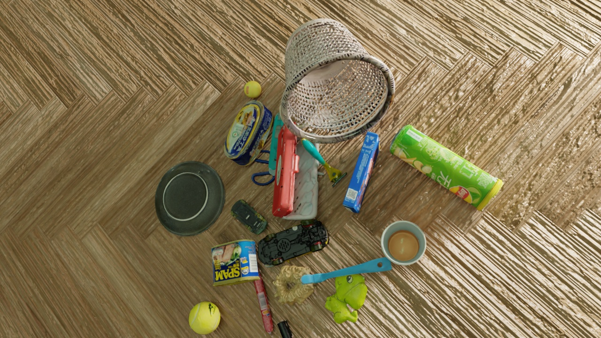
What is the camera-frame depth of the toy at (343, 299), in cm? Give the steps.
Edge pixels: (353, 274), (353, 322)
Actual size across the view ≈ 9.6 cm
Size in pixels = 322 − 274 = 48 px
Focal length ≈ 430 px
Distance = focal length × actual size / size in pixels = 430 × 9.6 / 48 = 86.0 cm
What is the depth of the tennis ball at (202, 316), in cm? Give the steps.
Edge pixels: (204, 301), (204, 334)
Actual size across the view ≈ 7.0 cm
Size in pixels = 334 − 301 = 33 px
Distance = focal length × actual size / size in pixels = 430 × 7.0 / 33 = 91.2 cm
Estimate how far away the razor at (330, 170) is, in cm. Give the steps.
Edge pixels: (301, 139), (340, 180)
Actual size across the view ≈ 11.9 cm
Size in pixels = √((340 − 301)² + (180 − 139)²) = 57 px
Distance = focal length × actual size / size in pixels = 430 × 11.9 / 57 = 89.8 cm
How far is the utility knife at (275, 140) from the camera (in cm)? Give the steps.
Edge pixels: (279, 114), (269, 173)
Actual size across the view ≈ 13.6 cm
Size in pixels = √((279 − 269)² + (173 − 114)²) = 60 px
Distance = focal length × actual size / size in pixels = 430 × 13.6 / 60 = 97.5 cm
